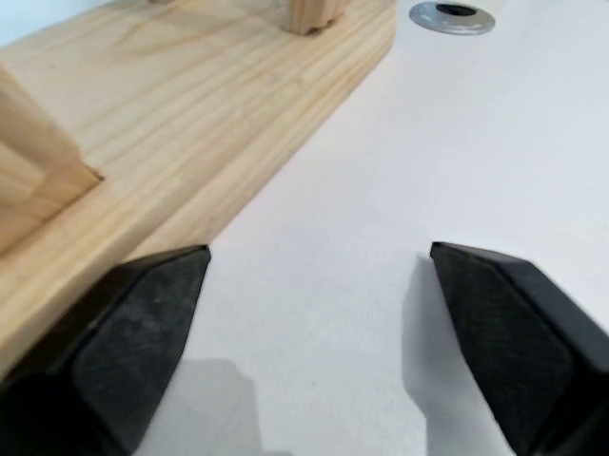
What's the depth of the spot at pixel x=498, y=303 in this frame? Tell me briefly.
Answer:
From the lens, the spot at pixel x=498, y=303 is about 6.5 cm away.
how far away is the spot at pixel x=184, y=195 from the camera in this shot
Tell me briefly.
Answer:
The spot at pixel x=184, y=195 is at a depth of 9.0 cm.
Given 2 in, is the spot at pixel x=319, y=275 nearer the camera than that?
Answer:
No
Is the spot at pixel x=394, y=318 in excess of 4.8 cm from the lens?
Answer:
Yes
